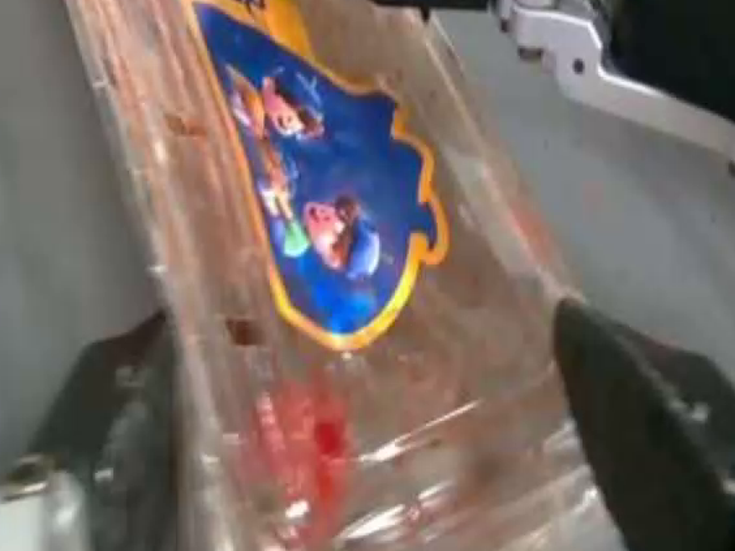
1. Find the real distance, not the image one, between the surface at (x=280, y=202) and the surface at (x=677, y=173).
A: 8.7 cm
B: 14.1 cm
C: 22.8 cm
C
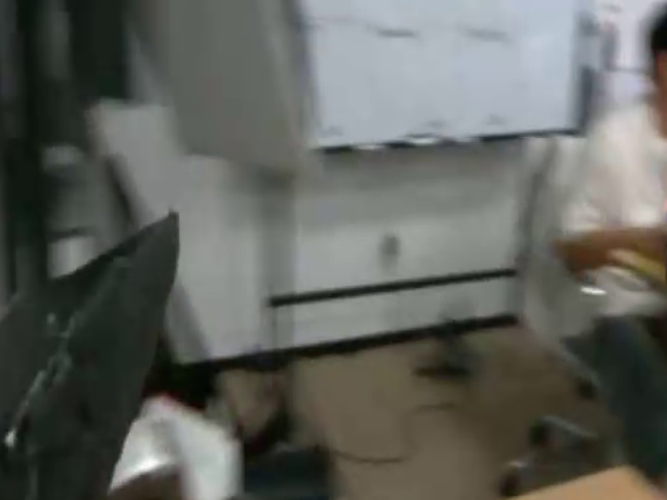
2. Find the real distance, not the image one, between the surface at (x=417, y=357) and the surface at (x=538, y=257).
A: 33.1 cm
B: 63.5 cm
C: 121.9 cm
C
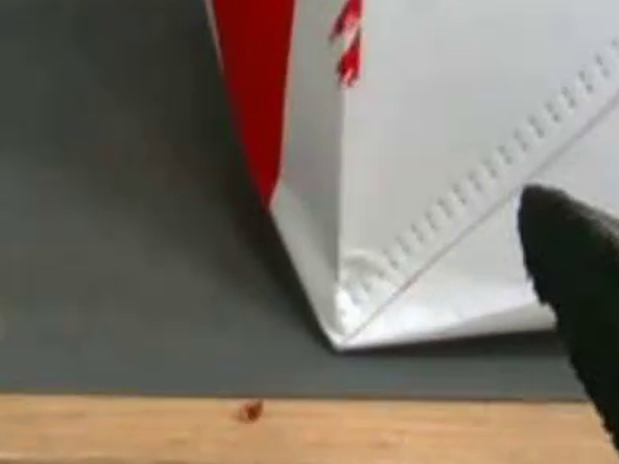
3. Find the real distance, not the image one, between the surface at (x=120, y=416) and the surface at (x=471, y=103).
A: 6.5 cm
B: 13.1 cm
B
